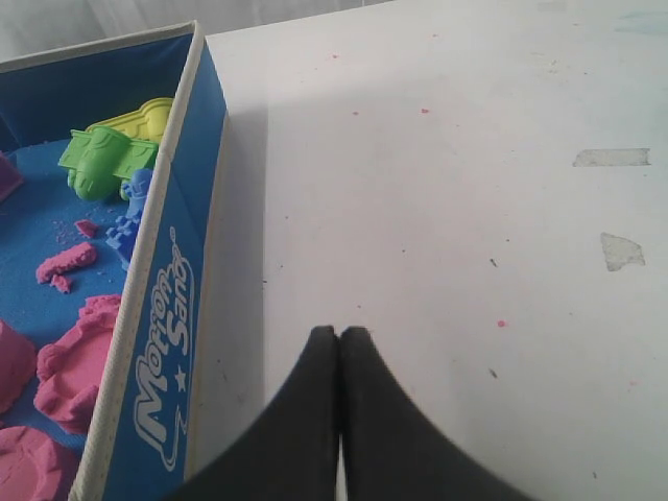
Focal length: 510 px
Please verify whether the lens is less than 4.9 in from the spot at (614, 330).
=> No.
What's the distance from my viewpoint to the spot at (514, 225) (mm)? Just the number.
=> 339
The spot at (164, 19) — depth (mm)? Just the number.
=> 753
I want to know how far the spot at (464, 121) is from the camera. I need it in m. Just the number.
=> 0.44
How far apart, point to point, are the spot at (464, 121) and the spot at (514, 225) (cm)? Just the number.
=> 13
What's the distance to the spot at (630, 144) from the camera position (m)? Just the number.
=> 0.39
